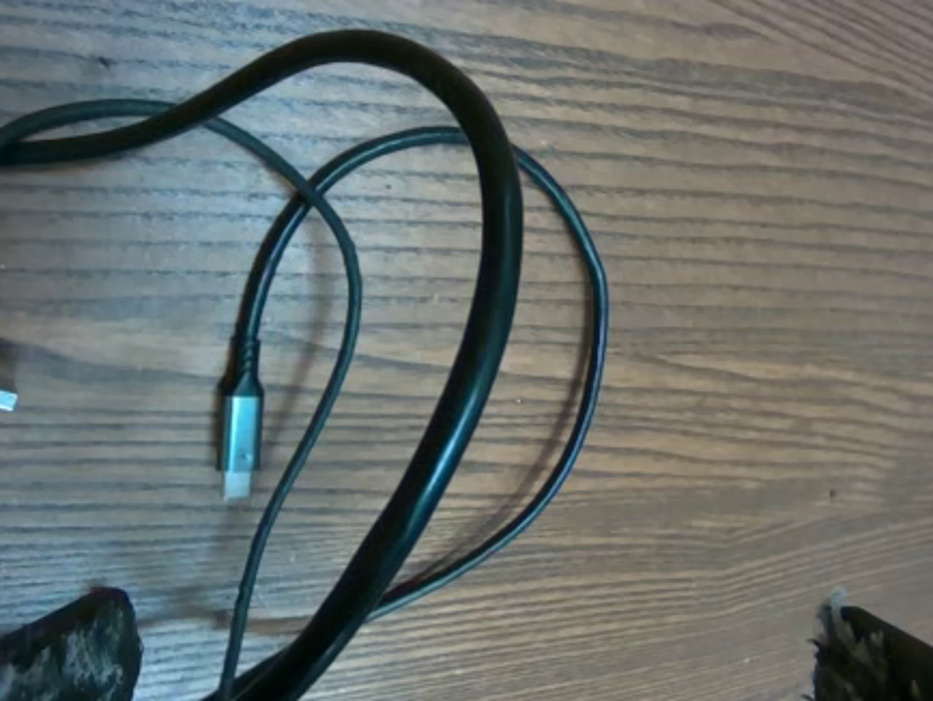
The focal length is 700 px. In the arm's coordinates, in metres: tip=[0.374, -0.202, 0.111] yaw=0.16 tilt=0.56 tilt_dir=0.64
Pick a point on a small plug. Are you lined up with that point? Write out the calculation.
Small plug: pixel (239, 452)
Going straight down, the gripper lands at: (278, 431)
Offset right in the image: about -0.012 m
Offset up in the image: about -0.004 m
Image right, in the arm's axes = (cos(yaw), sin(yaw)) = (cos(0.16), sin(0.16)) = (0.987, 0.159)
Image up, in the arm's axes = (-sin(yaw), cos(yaw)) = (-0.159, 0.987)
Move = offset right * image right + offset up * image up = -0.012 * (0.987, 0.159) + (-0.004) * (-0.159, 0.987) = (-0.011, -0.006) m
Goal = tip + move = (0.374, -0.202) + (-0.011, -0.006) = (0.363, -0.208) m
Distance to move = sqrt((-0.011)^2 + (-0.006)^2) = 0.013 m
Lined up (within 0.02 m)? 0.013 < 0.02, so yes
